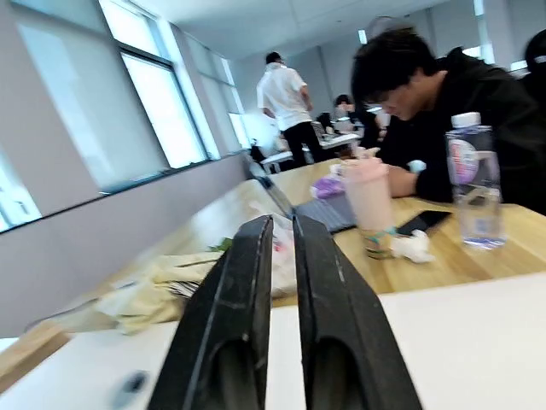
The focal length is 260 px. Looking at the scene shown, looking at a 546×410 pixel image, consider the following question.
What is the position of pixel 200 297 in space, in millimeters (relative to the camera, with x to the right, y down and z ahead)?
(-19, 20, 62)

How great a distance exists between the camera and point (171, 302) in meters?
0.506

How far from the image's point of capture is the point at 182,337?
0.057 meters

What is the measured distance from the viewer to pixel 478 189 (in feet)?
1.322

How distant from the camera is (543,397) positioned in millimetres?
207

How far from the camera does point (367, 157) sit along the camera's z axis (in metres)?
0.481

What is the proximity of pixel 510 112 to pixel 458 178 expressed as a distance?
314 mm

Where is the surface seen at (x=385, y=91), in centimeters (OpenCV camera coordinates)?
(28.6, -32.8, 70.0)

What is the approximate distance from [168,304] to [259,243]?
50.1 centimetres

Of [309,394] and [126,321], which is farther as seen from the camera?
[126,321]

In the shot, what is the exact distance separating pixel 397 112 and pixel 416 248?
1.502 ft

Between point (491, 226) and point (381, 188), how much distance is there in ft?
0.583

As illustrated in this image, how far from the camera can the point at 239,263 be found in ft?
0.226

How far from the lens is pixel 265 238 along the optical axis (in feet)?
0.262

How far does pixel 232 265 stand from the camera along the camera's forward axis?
0.069 m

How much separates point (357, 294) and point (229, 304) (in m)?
0.030

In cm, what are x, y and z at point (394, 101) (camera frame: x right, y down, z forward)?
(31.9, -30.9, 71.7)

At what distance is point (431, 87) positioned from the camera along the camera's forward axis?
70.4 cm
